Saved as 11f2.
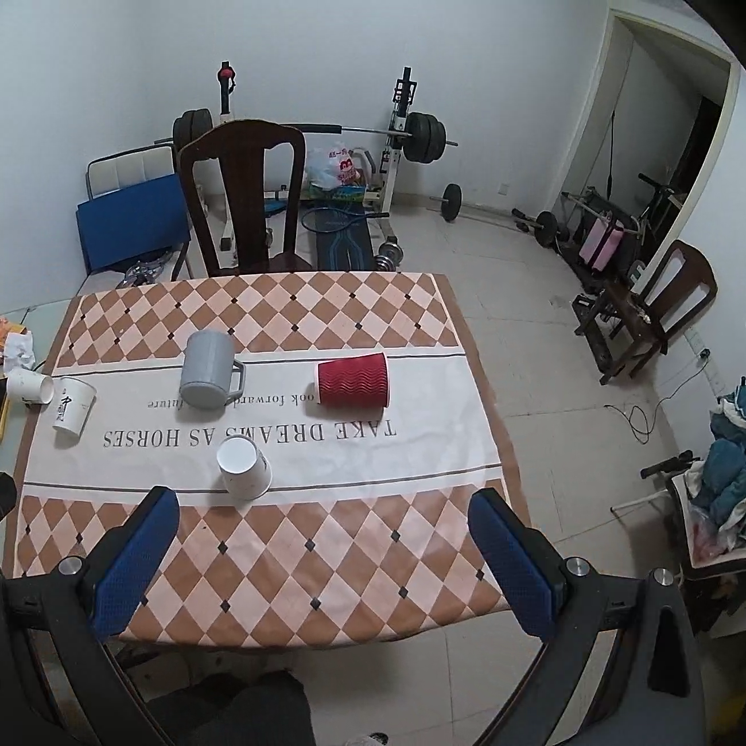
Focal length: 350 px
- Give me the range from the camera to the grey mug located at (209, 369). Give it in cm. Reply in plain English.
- The camera is 50.4 cm from the grey mug located at (209, 369).
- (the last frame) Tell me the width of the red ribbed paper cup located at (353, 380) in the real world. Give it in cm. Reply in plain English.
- Around 7.7 cm across.
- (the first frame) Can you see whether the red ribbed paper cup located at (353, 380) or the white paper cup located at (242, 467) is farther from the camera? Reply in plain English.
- I'd go with the red ribbed paper cup.
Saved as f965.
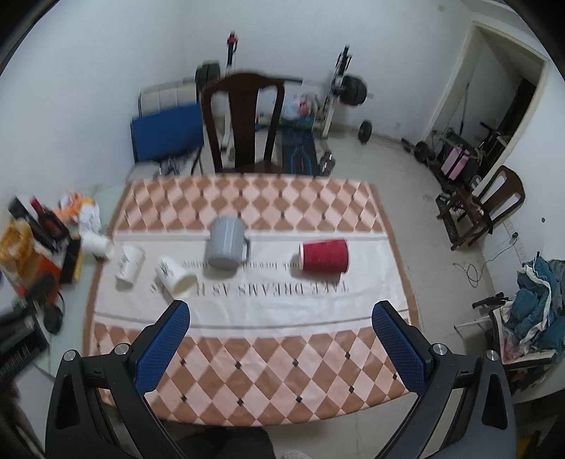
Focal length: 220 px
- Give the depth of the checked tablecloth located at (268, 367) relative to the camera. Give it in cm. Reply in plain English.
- It's about 39.8 cm away.
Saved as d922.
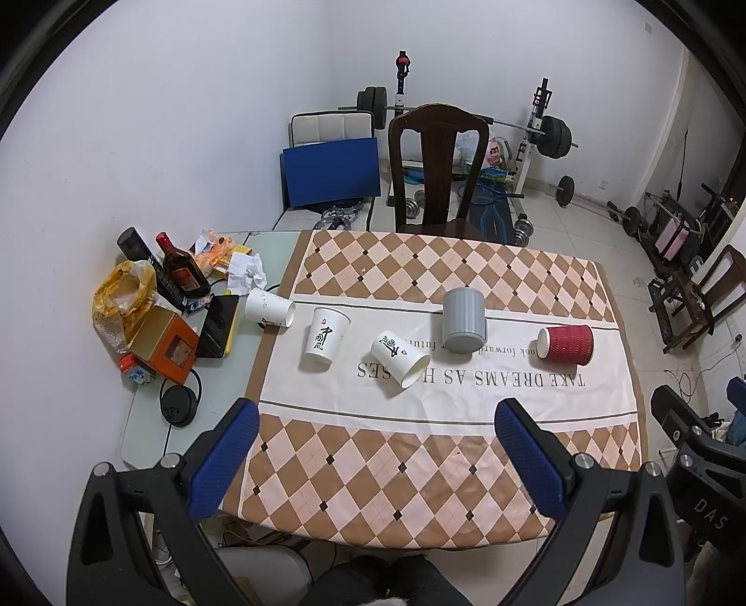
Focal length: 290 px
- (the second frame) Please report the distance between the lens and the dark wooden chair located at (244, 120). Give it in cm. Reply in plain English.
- It's roughly 99.1 cm from the lens.
